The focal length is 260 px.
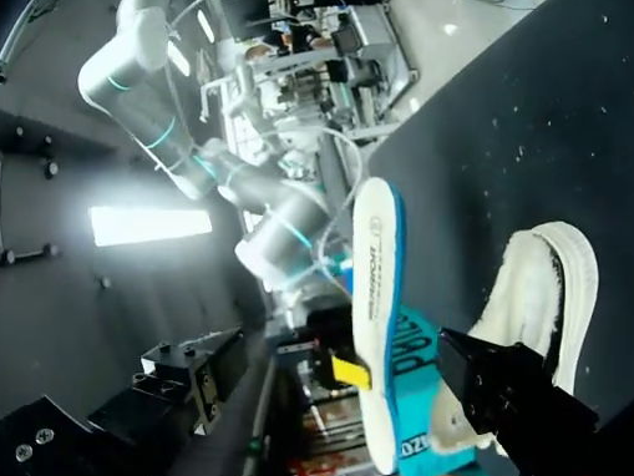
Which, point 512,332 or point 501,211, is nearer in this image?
point 512,332

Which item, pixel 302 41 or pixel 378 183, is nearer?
pixel 378 183

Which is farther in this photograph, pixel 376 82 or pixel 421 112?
pixel 376 82

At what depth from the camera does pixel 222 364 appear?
0.077m

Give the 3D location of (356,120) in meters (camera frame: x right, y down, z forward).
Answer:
(0.474, -1.475, 3.039)

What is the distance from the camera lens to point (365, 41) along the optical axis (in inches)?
56.39

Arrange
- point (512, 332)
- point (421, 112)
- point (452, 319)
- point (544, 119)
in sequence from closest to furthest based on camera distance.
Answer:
point (544, 119) < point (512, 332) < point (421, 112) < point (452, 319)

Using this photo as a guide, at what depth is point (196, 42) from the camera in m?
4.449

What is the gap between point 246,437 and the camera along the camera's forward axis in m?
3.150

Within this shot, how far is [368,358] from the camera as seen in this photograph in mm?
180

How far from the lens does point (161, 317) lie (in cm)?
315.9

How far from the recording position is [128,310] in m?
2.509

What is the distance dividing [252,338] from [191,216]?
152.37 inches

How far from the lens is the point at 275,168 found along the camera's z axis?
4.846 ft

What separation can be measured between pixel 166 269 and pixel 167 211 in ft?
4.808

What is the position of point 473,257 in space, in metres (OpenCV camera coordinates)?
(0.199, 0.024, 0.292)

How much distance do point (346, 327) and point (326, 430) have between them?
410.0cm

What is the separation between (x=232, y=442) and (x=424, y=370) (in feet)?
12.810

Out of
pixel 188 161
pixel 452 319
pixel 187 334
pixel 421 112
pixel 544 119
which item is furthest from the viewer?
pixel 187 334

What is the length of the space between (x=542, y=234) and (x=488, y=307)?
0.259 ft

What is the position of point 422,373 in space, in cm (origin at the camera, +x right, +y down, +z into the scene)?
(16.5, 21.6, 35.6)

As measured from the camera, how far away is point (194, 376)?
0.204ft

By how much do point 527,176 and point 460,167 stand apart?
4.37 inches
